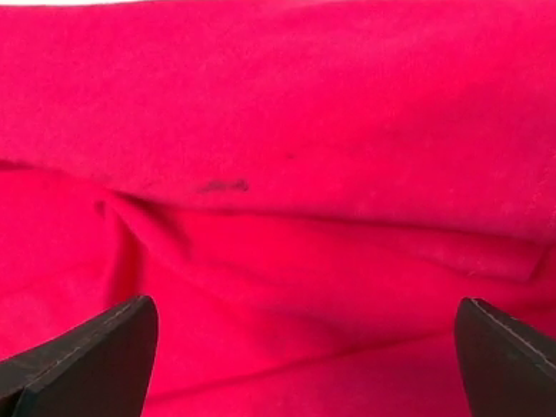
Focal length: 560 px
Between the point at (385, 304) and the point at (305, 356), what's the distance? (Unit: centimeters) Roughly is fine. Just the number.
4

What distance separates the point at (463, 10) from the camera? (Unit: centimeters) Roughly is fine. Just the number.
18

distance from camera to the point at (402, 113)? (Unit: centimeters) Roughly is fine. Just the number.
18

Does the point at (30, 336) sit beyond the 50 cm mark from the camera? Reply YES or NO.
NO

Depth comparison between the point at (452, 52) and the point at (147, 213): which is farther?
point at (147, 213)

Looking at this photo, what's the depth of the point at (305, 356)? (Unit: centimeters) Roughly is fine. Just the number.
20

